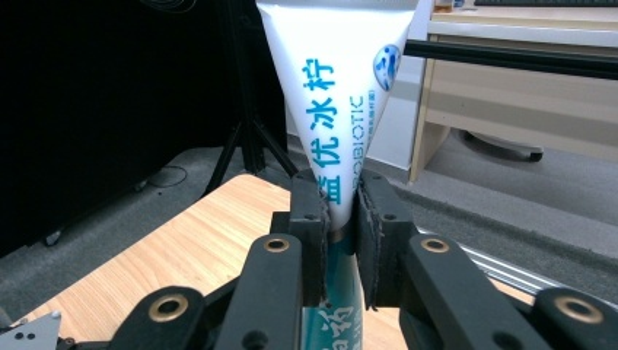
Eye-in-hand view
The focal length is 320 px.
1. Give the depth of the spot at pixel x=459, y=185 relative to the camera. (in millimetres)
1449 mm, roughly.
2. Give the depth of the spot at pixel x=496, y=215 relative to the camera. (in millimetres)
1287 mm, roughly.
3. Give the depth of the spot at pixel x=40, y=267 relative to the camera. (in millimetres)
1212 mm, roughly.
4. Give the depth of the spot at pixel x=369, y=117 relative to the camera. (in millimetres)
84 mm, roughly.
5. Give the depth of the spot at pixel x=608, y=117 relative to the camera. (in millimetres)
970 mm, roughly.
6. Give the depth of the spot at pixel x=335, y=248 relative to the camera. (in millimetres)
94 mm, roughly.
